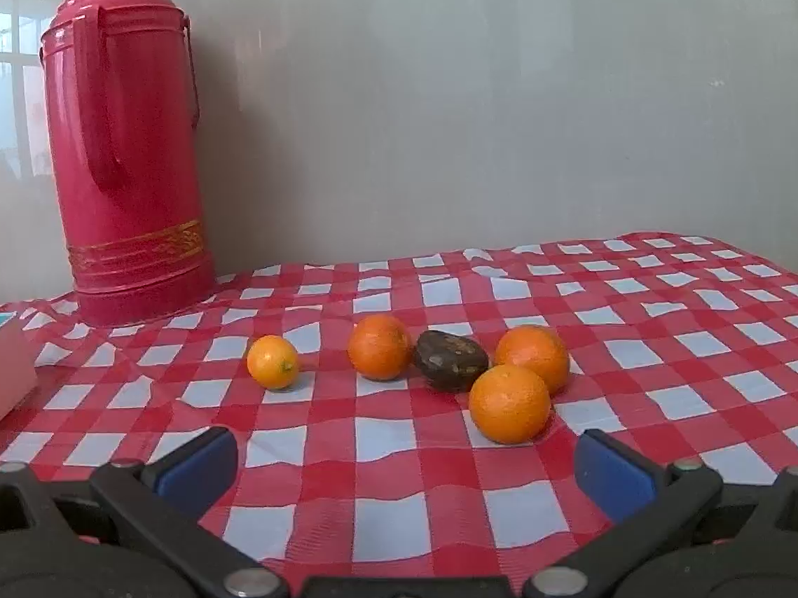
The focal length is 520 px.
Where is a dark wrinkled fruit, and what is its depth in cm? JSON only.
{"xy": [450, 360], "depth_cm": 28.8}
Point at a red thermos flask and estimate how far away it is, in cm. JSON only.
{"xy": [115, 47], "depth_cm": 34.7}
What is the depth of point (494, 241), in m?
0.588
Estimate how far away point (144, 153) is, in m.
0.400
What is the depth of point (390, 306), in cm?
41.6
